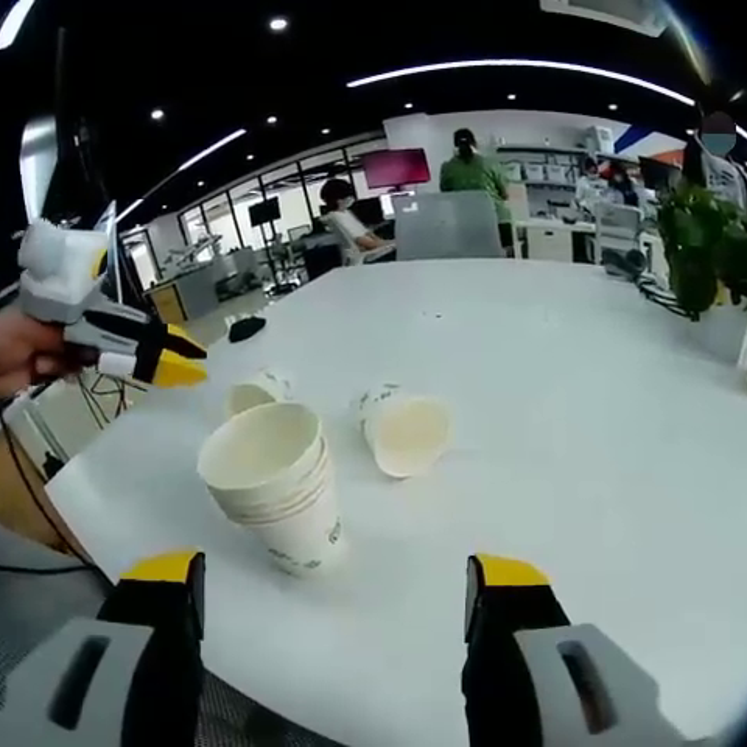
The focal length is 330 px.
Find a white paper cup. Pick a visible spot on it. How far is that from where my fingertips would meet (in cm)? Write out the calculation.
Where the fingertips would meet: at (361, 533), depth: about 12.8 cm
White paper cup: at (266, 388), depth: about 34.0 cm
Ahead = object depth - fingertip depth = 34.0 - 12.8 = 21.2 cm
Right of the fingertips: about -8.1 cm
Down from the fingertips: about -6.7 cm
Total distance = sqrt(ahead^2 + right^2 + down^2) = sqrt(21.2^2 + (-8.1)^2 + (-6.7)^2) = 23.7 cm
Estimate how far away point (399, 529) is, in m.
0.232
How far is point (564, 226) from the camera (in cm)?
184.5
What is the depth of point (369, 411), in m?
0.273
